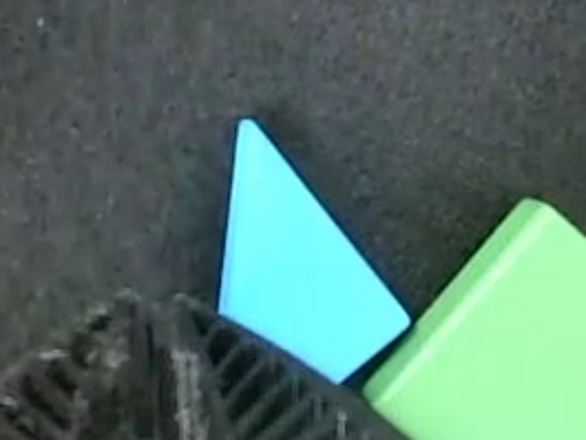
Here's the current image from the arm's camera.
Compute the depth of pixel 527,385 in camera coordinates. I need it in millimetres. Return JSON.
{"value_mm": 139}
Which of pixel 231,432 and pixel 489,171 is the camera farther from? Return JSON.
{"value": "pixel 489,171"}
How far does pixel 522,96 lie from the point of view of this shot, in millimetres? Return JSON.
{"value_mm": 140}
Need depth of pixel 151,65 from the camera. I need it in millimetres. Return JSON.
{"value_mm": 133}
